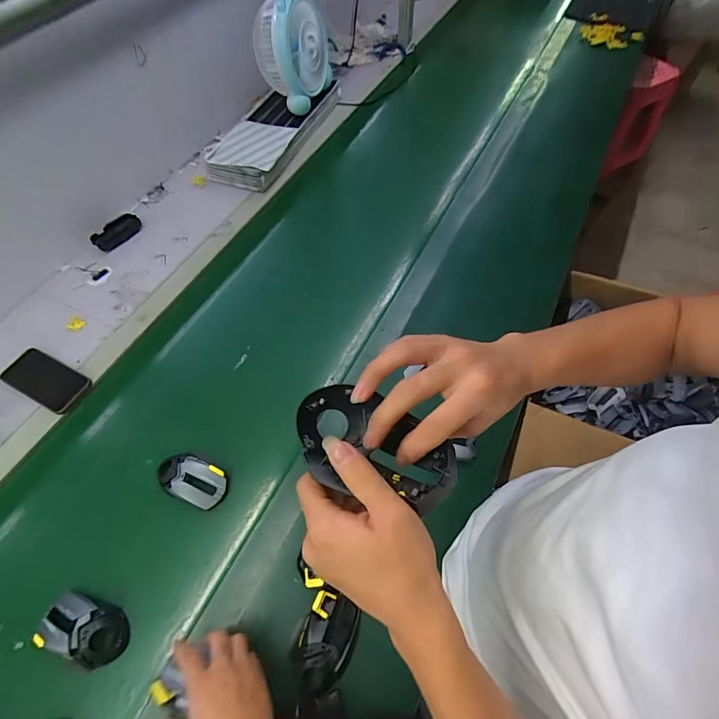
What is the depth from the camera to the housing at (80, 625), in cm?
52.0
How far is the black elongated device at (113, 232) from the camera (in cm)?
89.4
